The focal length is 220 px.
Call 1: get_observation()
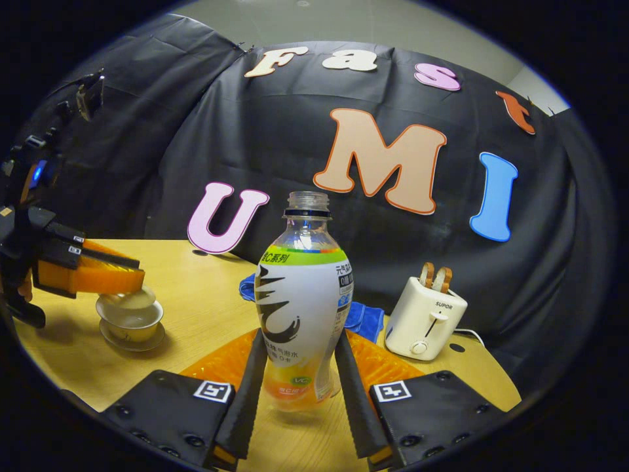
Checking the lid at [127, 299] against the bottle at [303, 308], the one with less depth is the bottle.
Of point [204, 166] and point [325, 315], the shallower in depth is point [325, 315].
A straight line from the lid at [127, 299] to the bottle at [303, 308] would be 198 mm long.
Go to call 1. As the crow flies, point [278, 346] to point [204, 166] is 921 mm.
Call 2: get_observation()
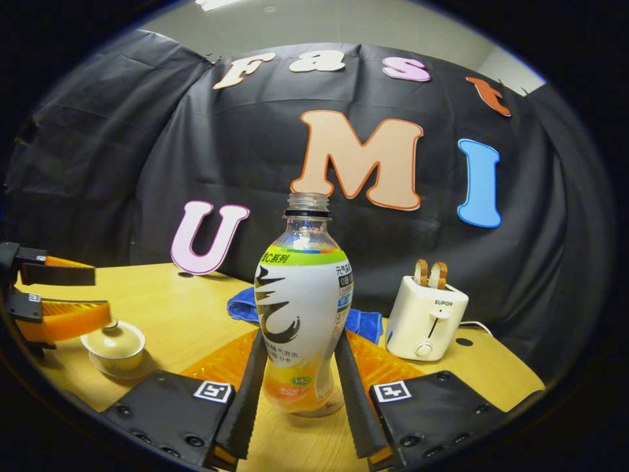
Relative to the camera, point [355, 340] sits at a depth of 117 mm.
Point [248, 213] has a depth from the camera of 703 mm.
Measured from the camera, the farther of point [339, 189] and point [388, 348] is point [339, 189].
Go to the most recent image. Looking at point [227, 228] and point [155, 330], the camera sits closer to point [155, 330].
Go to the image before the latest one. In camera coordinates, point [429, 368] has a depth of 310 mm.
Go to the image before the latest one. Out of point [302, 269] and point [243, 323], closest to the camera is point [302, 269].
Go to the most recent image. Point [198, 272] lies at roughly 639 mm from the camera.
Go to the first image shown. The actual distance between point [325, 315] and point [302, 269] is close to 32 mm.
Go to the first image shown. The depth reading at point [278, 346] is 109 mm.
